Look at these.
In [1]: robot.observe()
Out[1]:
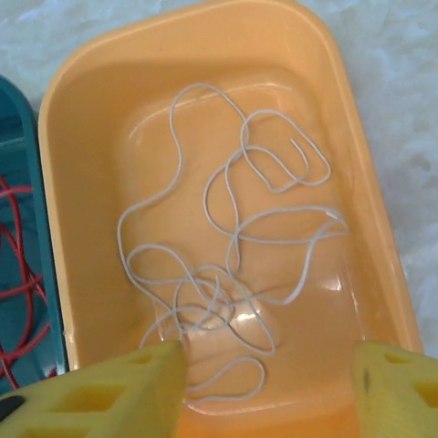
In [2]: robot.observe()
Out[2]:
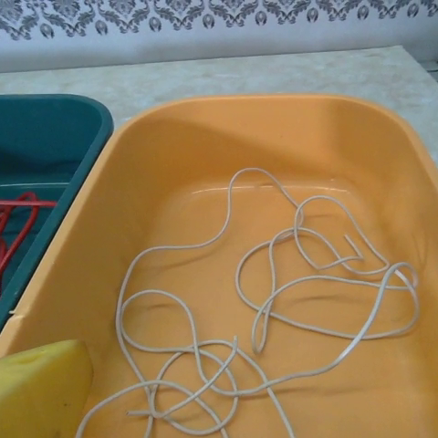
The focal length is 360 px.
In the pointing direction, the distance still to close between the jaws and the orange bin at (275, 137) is 0.167 m.
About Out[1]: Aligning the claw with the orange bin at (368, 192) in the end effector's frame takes 0.047 m to the right and 0.014 m up.
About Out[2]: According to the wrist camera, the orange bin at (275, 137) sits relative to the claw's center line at 0.021 m up.
